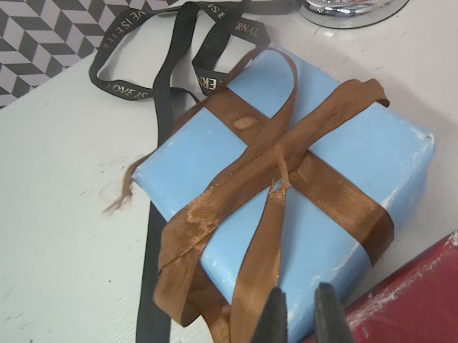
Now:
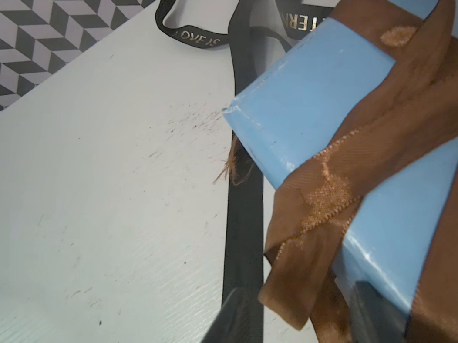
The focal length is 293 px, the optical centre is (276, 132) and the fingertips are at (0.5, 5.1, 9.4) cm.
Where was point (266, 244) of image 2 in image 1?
[159, 265]
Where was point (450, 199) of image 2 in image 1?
[259, 224]
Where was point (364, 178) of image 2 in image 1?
[213, 219]
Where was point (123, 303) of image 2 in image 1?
[53, 322]
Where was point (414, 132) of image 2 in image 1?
[239, 190]
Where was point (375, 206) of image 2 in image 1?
[220, 234]
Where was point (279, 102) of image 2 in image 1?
[170, 169]
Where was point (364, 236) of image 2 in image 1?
[213, 252]
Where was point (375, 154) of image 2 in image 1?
[215, 206]
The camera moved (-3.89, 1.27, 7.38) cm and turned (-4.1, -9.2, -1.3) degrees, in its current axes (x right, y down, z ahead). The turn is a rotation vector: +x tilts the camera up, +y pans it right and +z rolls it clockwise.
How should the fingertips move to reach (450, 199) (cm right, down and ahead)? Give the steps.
Match in image 1: (259, 224)
Lens distortion: small
Corrected for the turn = (259, 224) rotated by (4.1, 9.2, 1.3) degrees = (304, 202)
Parallax in x = 304 - 450 = -146 px
Pixels from centre = 304 - 276 = 28 px
Depth = (focal length * move right - pixels from centre * move ahead) / parallax = (293 * (-3.89) - 28 * 7.38) / (-146) = (-1139.77 - 206.64) / (-146) = -1346.41 / (-146) = 9.2 cm
Right of the camera = (x - centre x) * depth / focal length = (450 - 276) * 9.2 / 293 = 5.5 cm
Down from the camera = (y - centre y) * depth / focal length = (199 - 132) * 9.2 / 293 = 2.1 cm
Offset = (right, down, depth) - fingertips = (5.5, 2.1, 9.2) - (0.5, 5.1, 9.4) = (5.0, -3.0, -0.2) cm
Would the fingertips close on that exact spot? no
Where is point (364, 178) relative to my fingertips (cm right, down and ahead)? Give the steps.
Match in image 1: (213, 219)
Lens distortion: small
Corrected for the turn = (213, 219) rotated by (4.1, 9.2, 1.3) degrees = (260, 194)
Parallax in x = 260 - 364 = -104 px
Pixels from centre = 260 - 276 = -16 px
Depth = (focal length * move right - pixels from centre * move ahead) / parallax = (293 * (-3.89) - (-16) * 7.38) / (-104) = (-1139.77 - (-118.08)) / (-104) = -1021.69 / (-104) = 9.8 cm
Right of the camera = (x - centre x) * depth / focal length = (364 - 276) * 9.8 / 293 = 2.9 cm
Down from the camera = (y - centre y) * depth / focal length = (178 - 132) * 9.8 / 293 = 1.5 cm
Offset = (right, down, depth) - fingertips = (2.9, 1.5, 9.8) - (0.5, 5.1, 9.4) = (2.4, -3.6, 0.4) cm
Would the fingertips close on that exact spot? no
